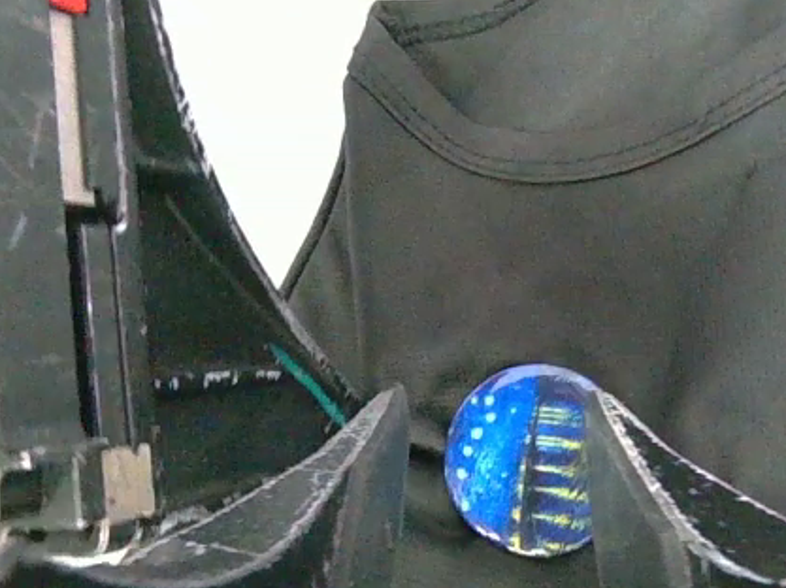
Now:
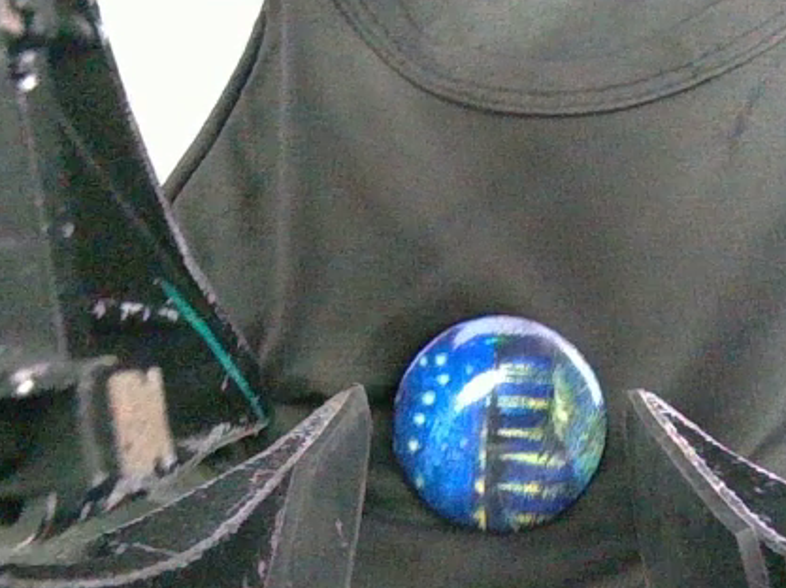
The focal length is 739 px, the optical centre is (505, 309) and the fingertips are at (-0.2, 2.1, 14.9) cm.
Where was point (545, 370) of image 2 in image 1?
[580, 415]
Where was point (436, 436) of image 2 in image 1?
[481, 467]
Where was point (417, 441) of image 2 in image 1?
[465, 471]
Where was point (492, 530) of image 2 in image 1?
[526, 554]
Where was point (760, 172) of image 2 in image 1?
[762, 213]
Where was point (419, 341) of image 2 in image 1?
[472, 385]
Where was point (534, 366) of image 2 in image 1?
[570, 411]
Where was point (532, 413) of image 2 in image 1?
[566, 453]
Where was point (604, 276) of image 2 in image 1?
[626, 323]
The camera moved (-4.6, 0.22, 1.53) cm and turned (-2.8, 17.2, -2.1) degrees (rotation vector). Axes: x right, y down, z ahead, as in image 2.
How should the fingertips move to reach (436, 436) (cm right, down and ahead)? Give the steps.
Match in image 1: (481, 467)
Lens distortion: small
Corrected for the turn = (481, 467) rotated by (2.8, -17.2, 2.1) degrees = (245, 432)
Parallax in x = 245 - 436 = -191 px
Pixels from centre = 245 - 505 = -260 px
Depth = (focal length · move right - pixels from centre · move ahead) / parallax = (739 · (-4.6) - (-260) · 1.53) / (-191) = (-3399.4 - (-397.8)) / (-191) = -3001.6 / (-191) = 15.7 cm
Right of the camera = (x - centre x) · depth / focal length = (436 - 505) · 15.7 / 739 = -1.5 cm
Down from the camera = (y - centre y) · depth / focal length = (436 - 309) · 15.7 / 739 = 2.7 cm
Offset = (right, down, depth) - fingertips = (-1.5, 2.7, 15.7) - (-0.2, 2.1, 14.9) = (-1.3, 0.6, 0.8) cm
If I closed now, would that point be between the fingertips? maybe
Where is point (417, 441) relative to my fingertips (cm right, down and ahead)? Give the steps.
Match in image 1: (465, 471)
Lens distortion: small
Corrected for the turn = (465, 471) rotated by (2.8, -17.2, 2.1) degrees = (227, 437)
Parallax in x = 227 - 417 = -190 px
Pixels from centre = 227 - 505 = -278 px
Depth = (focal length · move right - pixels from centre · move ahead) / parallax = (739 · (-4.6) - (-278) · 1.53) / (-190) = (-3399.4 - (-425.34)) / (-190) = -2974.06 / (-190) = 15.7 cm
Right of the camera = (x - centre x) · depth / focal length = (417 - 505) · 15.7 / 739 = -1.9 cm
Down from the camera = (y - centre y) · depth / focal length = (441 - 309) · 15.7 / 739 = 2.8 cm
Offset = (right, down, depth) - fingertips = (-1.9, 2.8, 15.7) - (-0.2, 2.1, 14.9) = (-1.7, 0.7, 0.8) cm
If I closed now, would that point be between the fingertips? maybe
